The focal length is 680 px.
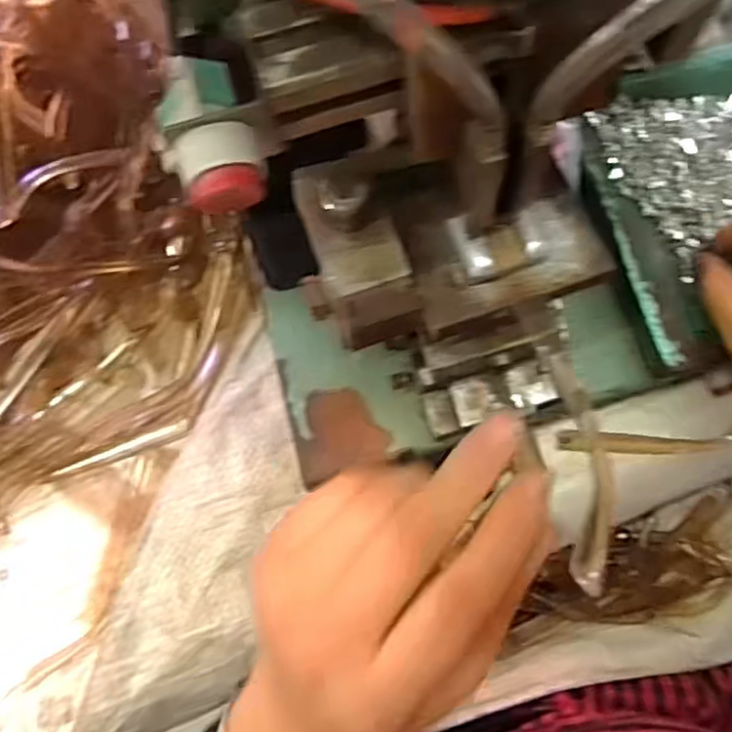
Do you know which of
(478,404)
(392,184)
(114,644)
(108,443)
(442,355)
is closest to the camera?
(392,184)

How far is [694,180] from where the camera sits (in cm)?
41.4

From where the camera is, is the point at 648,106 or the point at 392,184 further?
the point at 648,106

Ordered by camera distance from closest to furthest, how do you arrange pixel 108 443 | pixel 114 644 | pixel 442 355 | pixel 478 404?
pixel 442 355, pixel 478 404, pixel 114 644, pixel 108 443

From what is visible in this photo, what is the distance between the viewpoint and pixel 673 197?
0.407m

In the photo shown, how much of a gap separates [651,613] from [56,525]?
392 millimetres

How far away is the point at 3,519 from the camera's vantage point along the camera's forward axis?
0.469 m

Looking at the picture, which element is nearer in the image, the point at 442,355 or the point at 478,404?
the point at 442,355

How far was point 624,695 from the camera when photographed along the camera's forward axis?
16.61 inches

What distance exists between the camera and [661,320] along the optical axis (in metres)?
0.383

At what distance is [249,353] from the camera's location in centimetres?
46.8

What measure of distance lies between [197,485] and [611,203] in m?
0.305

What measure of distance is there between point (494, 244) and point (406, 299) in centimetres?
4.1

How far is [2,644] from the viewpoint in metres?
0.457

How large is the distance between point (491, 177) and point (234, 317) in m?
0.256

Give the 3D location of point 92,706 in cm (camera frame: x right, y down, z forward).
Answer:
(-14.6, 18.0, 41.8)

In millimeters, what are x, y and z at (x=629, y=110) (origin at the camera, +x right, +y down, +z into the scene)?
(176, -171, 425)

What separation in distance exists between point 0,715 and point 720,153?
0.557 metres

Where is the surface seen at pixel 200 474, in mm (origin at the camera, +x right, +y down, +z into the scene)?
(-98, 62, 439)

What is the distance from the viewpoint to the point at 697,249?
0.406m

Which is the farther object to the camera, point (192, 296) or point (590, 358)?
point (192, 296)

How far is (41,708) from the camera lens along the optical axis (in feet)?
1.462
